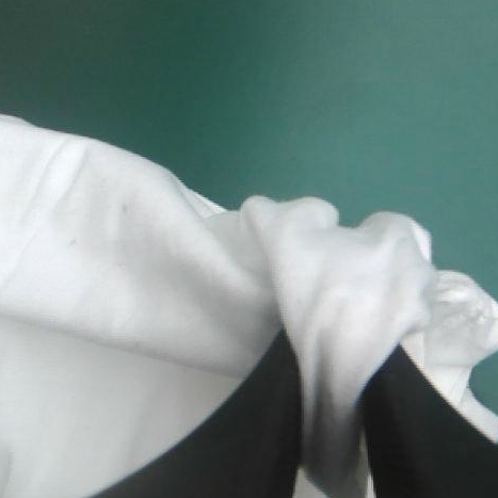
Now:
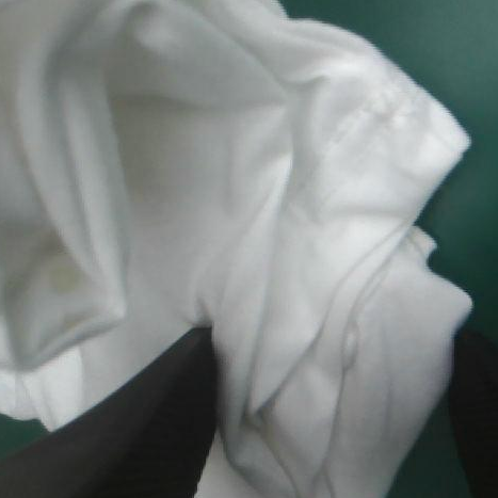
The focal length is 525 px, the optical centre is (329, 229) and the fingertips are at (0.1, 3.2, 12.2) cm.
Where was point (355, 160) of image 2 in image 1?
[448, 338]
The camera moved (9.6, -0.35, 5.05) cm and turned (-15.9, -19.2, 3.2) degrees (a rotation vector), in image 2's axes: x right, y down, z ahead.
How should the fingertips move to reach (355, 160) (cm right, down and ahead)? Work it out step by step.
In image 1: (448, 338)
Lens distortion: small
Corrected for the turn = (448, 338) rotated by (15.9, 19.2, -3.2) degrees = (656, 181)
Shift in x = 656 − 355 = 301 px
Pixels from centre = 656 − 329 = 327 px
Depth = (focal length × move right − pixels from centre × move ahead) ÷ shift = (525 × 9.6 − 327 × 5.05) ÷ 301 = (5040 − 1651.35) ÷ 301 = 3388.65 ÷ 301 = 11.3 cm
Right of the camera = (x − centre x) × depth ÷ focal length = (355 − 329) × 11.3 ÷ 525 = 0.6 cm
Down from the camera = (y − centre y) × depth ÷ focal length = (160 − 229) × 11.3 ÷ 525 = -1.5 cm
From the fingertips = (right, down, depth) − fingertips = (0.6, -1.5, 11.3) − (0.1, 3.2, 12.2) = (0.5, -4.7, -0.9) cm
Is that point where the fingertips would close? no
